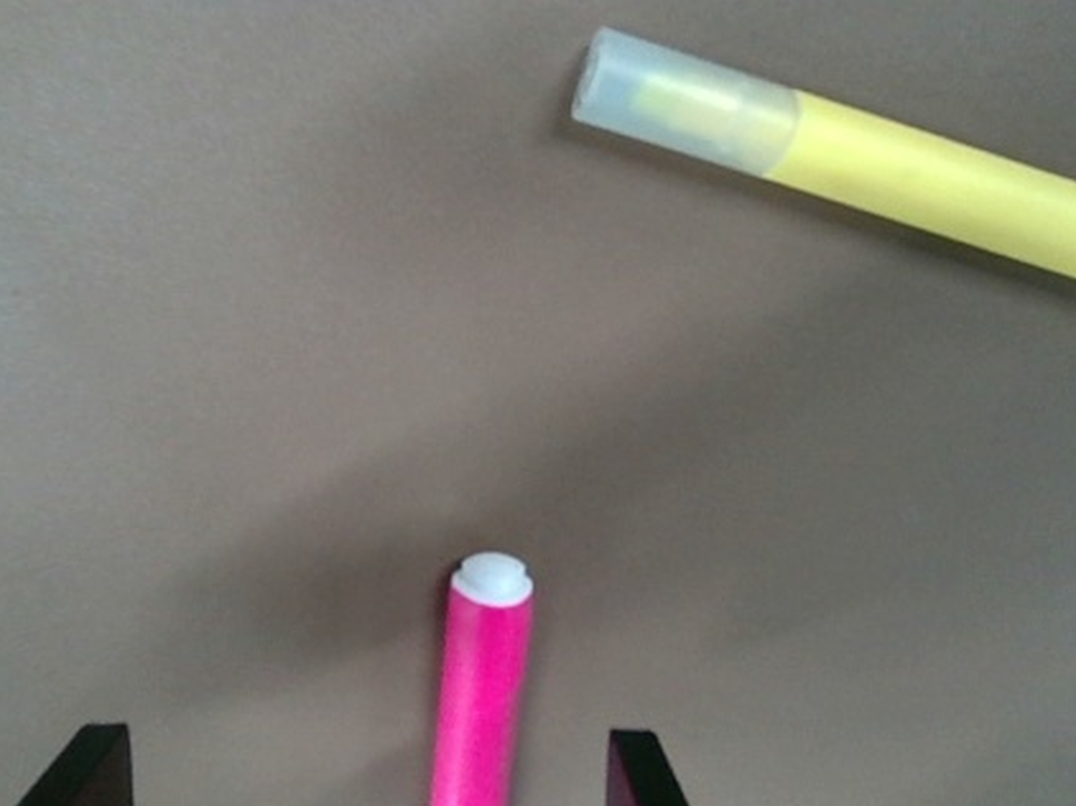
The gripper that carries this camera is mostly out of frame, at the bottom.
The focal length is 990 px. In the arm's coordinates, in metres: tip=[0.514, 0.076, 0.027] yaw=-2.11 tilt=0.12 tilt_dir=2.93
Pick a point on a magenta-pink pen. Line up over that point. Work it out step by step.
Magenta-pink pen: at (490, 590)
Where the gripper would land: (379, 672)
Gap right in the image ~ 0.020 m
Gap up in the image ~ 0.020 m
Image right, in the arm's axes = (cos(yaw), sin(yaw)) = (cos(-2.11), sin(-2.11)) = (-0.513, -0.858)
Image up, in the arm's axes = (-sin(yaw), cos(yaw)) = (0.858, -0.513)
Move = gap right * image right + gap up * image up = 0.020 * (-0.513, -0.858) + 0.020 * (0.858, -0.513) = (0.007, -0.027) m
Target = tip + move = (0.514, 0.076) + (0.007, -0.027) = (0.521, 0.049) m
Length of the move = sqrt(0.007**2 + (-0.027)**2) = 0.028 m
Lined up before the move (within 0.02 m)? 0.028 >= 0.02, so no
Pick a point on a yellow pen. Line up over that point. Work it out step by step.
Yellow pen: at (676, 100)
Where the gripper would land: (379, 672)
Gap right in the image ~ 0.051 m
Gap up in the image ~ 0.107 m
Image right, in the arm's axes = (cos(yaw), sin(yaw)) = (cos(-2.11), sin(-2.11)) = (-0.513, -0.858)
Image up, in the arm's axes = (-sin(yaw), cos(yaw)) = (0.858, -0.513)
Move = gap right * image right + gap up * image up = 0.051 * (-0.513, -0.858) + 0.107 * (0.858, -0.513) = (0.066, -0.099) m
Target = tip + move = (0.514, 0.076) + (0.066, -0.099) = (0.580, -0.023) m
Length of the move = sqrt(0.066**2 + (-0.099)**2) = 0.119 m
Lined up before the move (within 0.02 m)? 0.119 >= 0.02, so no
